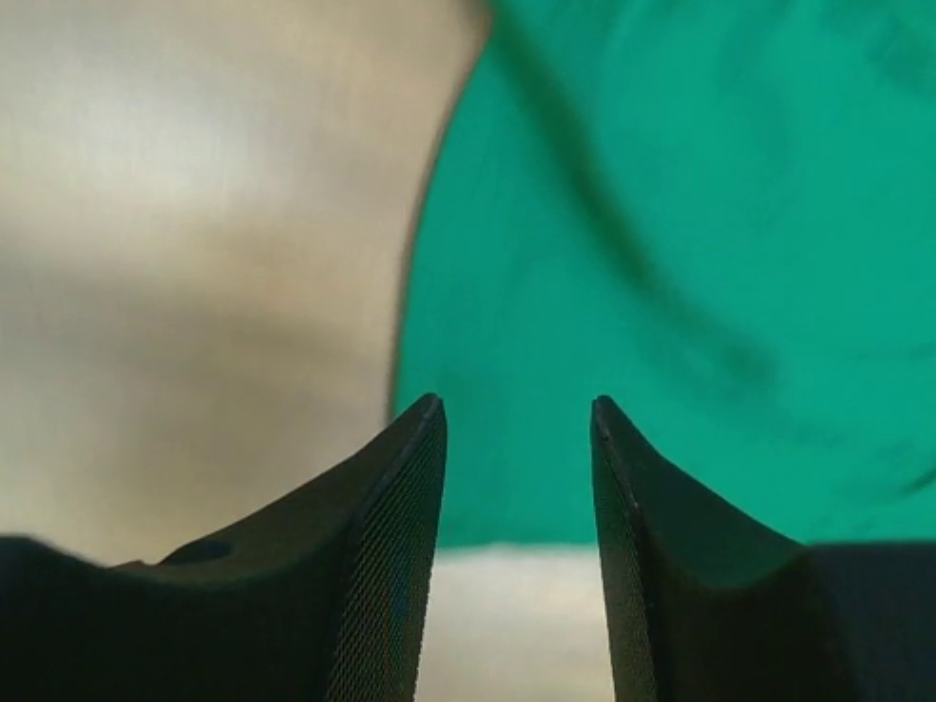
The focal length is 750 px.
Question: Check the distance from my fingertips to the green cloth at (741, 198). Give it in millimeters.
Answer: 157 mm

